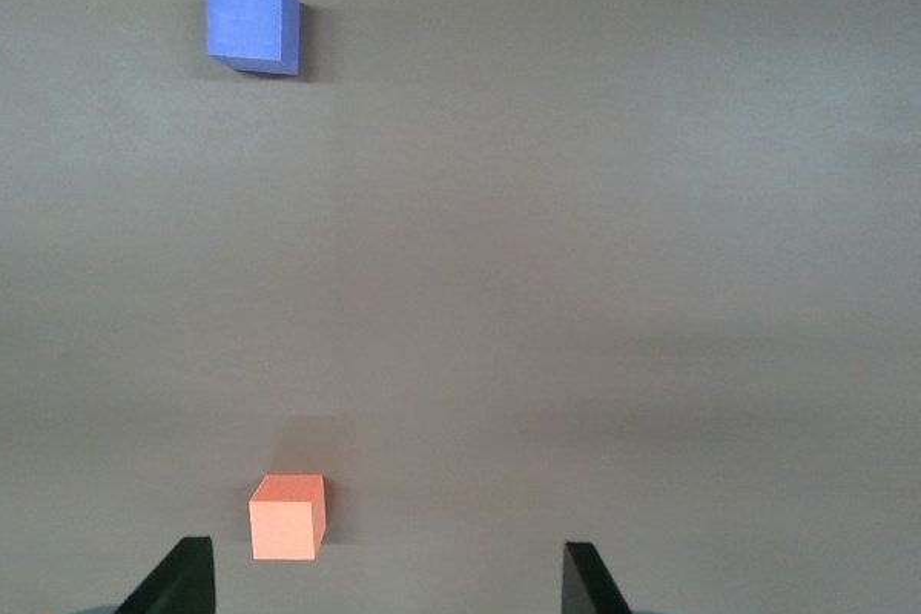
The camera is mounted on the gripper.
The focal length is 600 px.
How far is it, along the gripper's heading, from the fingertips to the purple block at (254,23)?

33.6 centimetres in the pointing direction.

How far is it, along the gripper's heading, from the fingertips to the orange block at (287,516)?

38.9 centimetres in the pointing direction.

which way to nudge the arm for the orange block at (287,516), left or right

Left, no doubt.

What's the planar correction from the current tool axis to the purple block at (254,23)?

Move the gripper 12.8 centimetres to the left and 27.0 centimetres up.

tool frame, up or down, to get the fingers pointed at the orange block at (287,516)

In gripper coordinates, pointing straight at the orange block at (287,516) requires the gripper to move down.

